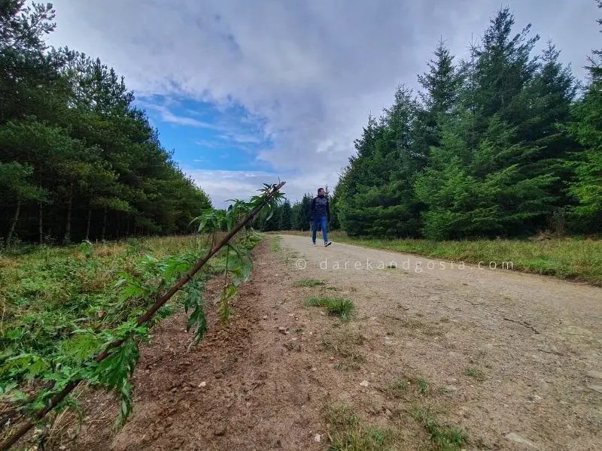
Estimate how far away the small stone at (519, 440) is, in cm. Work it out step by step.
Edge pixels: (505, 435), (538, 448)
True size ≈ 17.8 cm
Size in the image = √((538 − 505)² + (448 − 435)²) = 35 px
Focal length ≈ 250 px
Depth = focal length × true size / size in the image = 250 × 17.8 / 35 = 127.1 cm
